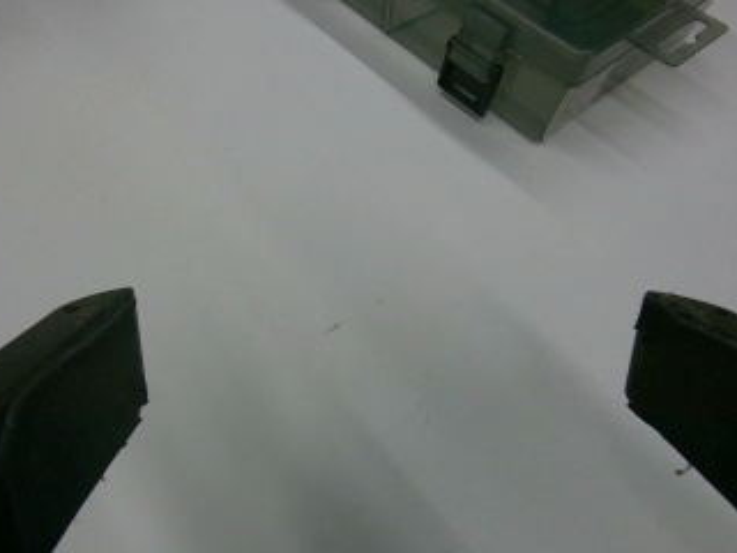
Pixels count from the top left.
distance from camera to the spot at pixel (491, 38)?
=> It's roughly 19.6 centimetres from the lens.
distance from camera to the latch @ (468, 77)?
=> It's roughly 21.5 centimetres from the lens.
distance from camera to the spot at pixel (576, 210)?
=> It's roughly 20.4 centimetres from the lens.
distance from camera to the spot at pixel (332, 222)?
=> It's roughly 19.1 centimetres from the lens.
distance from camera to the spot at pixel (438, 319)?
=> It's roughly 17.4 centimetres from the lens.
